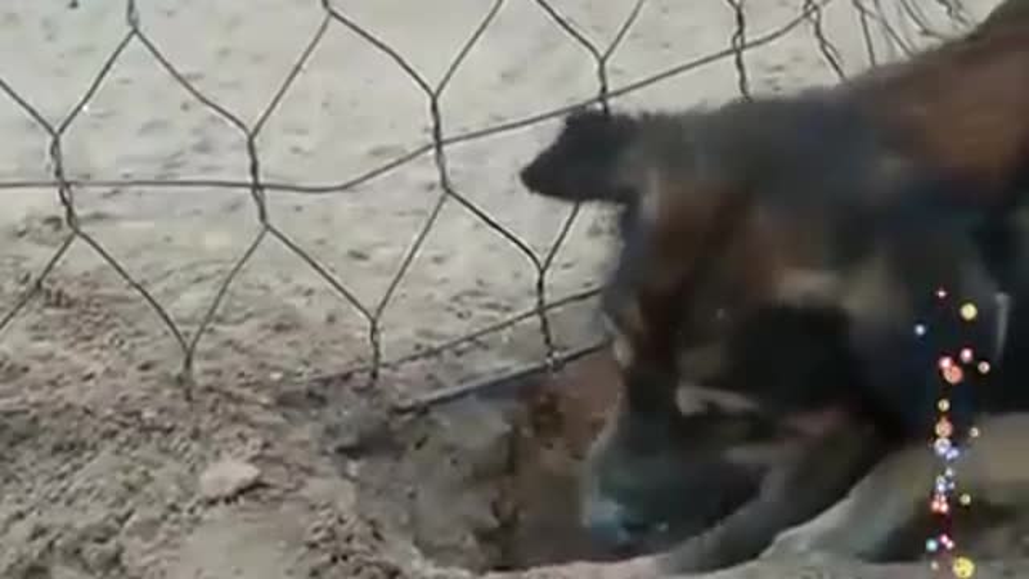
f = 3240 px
**Question:** Quick one: depth of the small rock at (227, 480)?
[A] 4.1 feet
[B] 7.1 feet
**Answer:** [B]

